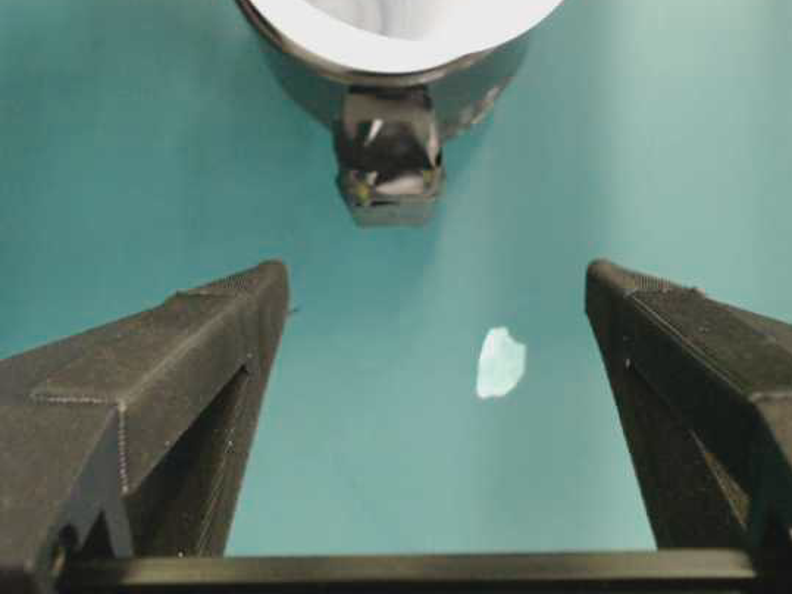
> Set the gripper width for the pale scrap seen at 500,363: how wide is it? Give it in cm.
1.3 centimetres
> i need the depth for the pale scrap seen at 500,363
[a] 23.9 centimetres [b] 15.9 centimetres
a
